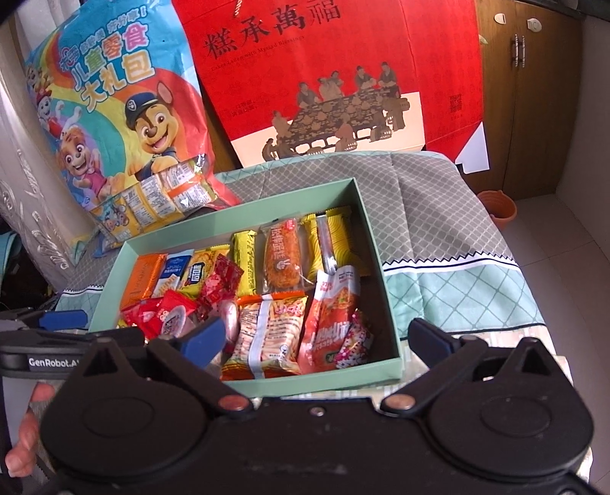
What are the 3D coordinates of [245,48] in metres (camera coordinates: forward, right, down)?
(0.356, -0.111, -0.323)

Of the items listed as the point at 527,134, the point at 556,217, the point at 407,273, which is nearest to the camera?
the point at 407,273

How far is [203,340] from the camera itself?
103 mm

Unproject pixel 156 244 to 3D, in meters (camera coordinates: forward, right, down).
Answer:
(0.408, -0.257, -0.012)

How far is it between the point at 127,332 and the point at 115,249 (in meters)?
0.436

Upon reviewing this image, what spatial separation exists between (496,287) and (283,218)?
281 millimetres

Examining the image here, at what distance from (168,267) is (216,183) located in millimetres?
169

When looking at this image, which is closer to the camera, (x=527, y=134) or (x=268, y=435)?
(x=268, y=435)

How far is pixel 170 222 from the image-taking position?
0.472 meters

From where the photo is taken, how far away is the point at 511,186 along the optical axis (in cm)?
91.4

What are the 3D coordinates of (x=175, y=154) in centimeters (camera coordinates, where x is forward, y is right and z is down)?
(40.8, -23.0, -16.1)

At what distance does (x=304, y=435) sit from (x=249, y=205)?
349 mm

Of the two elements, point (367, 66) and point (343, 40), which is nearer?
point (343, 40)

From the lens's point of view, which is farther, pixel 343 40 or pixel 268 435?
pixel 343 40

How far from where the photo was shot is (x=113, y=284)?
0.352 metres

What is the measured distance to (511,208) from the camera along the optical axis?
0.843 m

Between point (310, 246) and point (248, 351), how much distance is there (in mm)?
147

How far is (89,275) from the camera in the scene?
0.468 metres

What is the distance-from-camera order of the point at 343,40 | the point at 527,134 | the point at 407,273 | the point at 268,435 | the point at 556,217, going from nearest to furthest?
the point at 268,435 → the point at 407,273 → the point at 343,40 → the point at 527,134 → the point at 556,217

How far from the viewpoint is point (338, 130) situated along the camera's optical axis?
18.84 inches

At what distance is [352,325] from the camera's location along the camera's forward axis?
25.6 centimetres

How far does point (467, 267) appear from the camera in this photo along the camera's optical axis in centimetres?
28.8

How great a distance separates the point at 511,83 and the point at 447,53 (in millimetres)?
446
